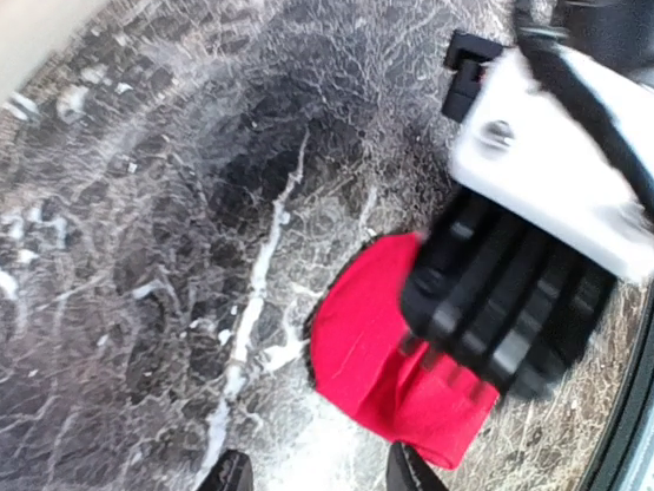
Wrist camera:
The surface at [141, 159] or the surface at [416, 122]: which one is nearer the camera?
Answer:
surface at [141, 159]
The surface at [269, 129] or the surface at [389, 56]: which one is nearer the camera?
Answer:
surface at [269, 129]
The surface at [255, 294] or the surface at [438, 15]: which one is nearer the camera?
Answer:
surface at [255, 294]
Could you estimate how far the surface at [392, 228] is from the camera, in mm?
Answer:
166
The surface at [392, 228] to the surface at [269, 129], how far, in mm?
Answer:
64
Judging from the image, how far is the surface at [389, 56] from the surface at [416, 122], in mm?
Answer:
36
